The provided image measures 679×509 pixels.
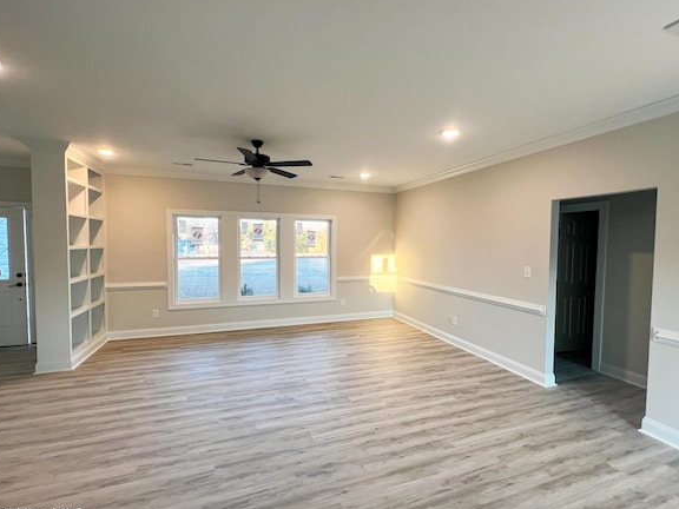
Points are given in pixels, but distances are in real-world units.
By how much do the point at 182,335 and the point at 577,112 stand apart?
19.7ft

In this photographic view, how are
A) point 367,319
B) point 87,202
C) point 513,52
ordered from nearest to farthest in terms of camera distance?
point 513,52, point 87,202, point 367,319

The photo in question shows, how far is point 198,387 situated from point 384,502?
243 cm

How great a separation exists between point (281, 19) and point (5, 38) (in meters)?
1.57

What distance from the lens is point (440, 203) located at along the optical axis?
5605mm

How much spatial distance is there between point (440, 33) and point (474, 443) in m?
2.84

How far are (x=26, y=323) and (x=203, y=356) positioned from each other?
9.46 ft

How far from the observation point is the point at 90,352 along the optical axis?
4.66 meters

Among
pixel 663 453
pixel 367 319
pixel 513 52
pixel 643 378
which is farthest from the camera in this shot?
pixel 367 319

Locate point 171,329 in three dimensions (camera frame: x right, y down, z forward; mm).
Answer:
(-2810, 1256, 5712)

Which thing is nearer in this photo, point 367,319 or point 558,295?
point 558,295

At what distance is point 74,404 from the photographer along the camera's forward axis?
3246 mm

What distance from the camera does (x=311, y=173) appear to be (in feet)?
18.7

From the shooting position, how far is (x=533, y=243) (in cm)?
391

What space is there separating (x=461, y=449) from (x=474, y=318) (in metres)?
2.52

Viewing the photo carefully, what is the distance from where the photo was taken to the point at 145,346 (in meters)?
5.06

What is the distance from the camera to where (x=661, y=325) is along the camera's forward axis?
108 inches

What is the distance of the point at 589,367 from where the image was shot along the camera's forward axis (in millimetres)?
4386

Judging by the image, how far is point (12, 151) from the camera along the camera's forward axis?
4.48 metres

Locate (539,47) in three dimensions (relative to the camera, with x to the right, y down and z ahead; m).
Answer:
(1.14, -1.18, 1.96)

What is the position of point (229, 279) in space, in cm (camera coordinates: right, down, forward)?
(-194, 45, 601)

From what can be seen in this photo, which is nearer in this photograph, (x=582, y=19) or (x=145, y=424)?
(x=582, y=19)

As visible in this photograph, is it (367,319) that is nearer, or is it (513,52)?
(513,52)
